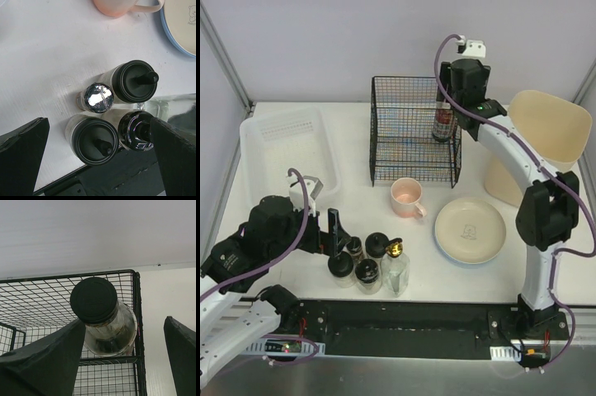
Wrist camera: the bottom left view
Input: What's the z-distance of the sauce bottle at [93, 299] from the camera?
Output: It's about 4.8 inches away.
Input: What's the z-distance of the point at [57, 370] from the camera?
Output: It's about 3.7 inches away.
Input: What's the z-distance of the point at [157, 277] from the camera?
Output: It's about 17.0 inches away.
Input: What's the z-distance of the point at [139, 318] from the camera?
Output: It's about 7.5 inches away.
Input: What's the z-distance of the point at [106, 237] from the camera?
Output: It's about 14.4 inches away.
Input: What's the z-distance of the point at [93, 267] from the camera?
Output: It's about 18.5 inches away.
